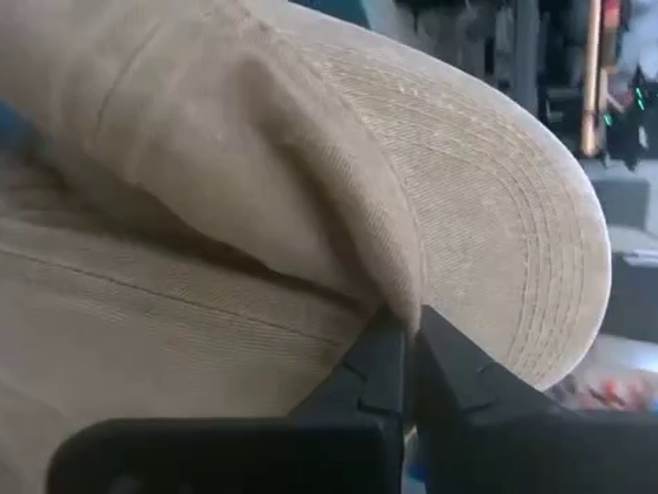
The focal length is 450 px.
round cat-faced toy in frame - No
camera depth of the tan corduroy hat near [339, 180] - 100 mm
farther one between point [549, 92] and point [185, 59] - Point [549, 92]
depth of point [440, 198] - 114 mm
